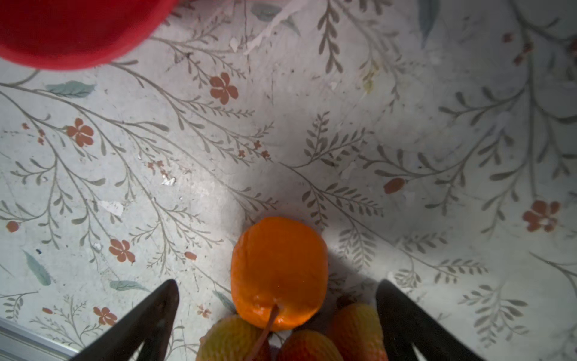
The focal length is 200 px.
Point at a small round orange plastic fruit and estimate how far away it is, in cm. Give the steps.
Position in the image: (279, 267)
Opposite edges: (231, 274), (327, 274)
Span in pixels = 327 - 231 = 96 px
Real span: about 4.6 cm
Depth = focal length * real span / span in pixels = 200 * 4.6 / 96 = 9.6 cm
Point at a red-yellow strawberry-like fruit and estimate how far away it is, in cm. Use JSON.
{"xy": [355, 331], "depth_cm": 11.0}
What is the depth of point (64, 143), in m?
0.119
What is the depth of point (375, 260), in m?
0.124
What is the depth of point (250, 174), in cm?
11.5
